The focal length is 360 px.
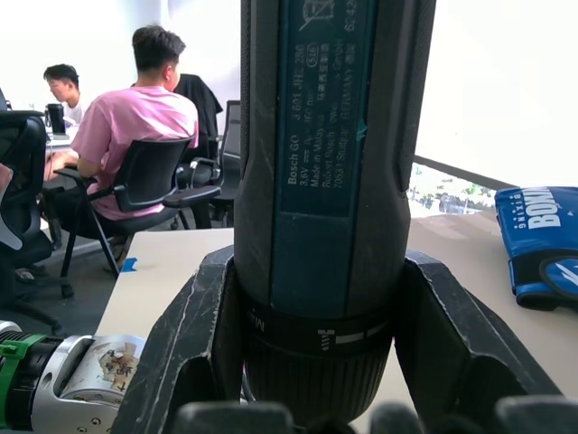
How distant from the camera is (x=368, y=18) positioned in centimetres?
5.6

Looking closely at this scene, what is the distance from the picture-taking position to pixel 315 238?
2.56 inches

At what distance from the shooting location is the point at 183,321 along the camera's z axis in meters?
0.062

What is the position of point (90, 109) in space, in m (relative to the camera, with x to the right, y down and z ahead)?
(-0.777, -0.402, 1.365)

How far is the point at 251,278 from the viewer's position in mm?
72

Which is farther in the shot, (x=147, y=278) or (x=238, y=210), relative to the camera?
(x=147, y=278)

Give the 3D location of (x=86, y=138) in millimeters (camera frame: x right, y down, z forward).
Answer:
(-806, -295, 1385)

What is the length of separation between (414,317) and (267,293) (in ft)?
0.099

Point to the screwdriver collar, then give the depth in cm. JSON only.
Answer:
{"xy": [316, 335], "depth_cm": 7.1}

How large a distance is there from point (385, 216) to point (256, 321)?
3.4 centimetres

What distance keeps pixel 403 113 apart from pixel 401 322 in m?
0.044

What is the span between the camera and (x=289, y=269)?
6.8 cm

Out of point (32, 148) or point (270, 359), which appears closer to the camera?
point (270, 359)

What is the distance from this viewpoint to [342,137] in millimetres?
60

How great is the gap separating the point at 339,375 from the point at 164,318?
3.8 cm

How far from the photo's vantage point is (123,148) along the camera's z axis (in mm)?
1417

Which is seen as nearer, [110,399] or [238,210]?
[238,210]

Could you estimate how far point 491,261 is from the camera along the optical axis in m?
0.566
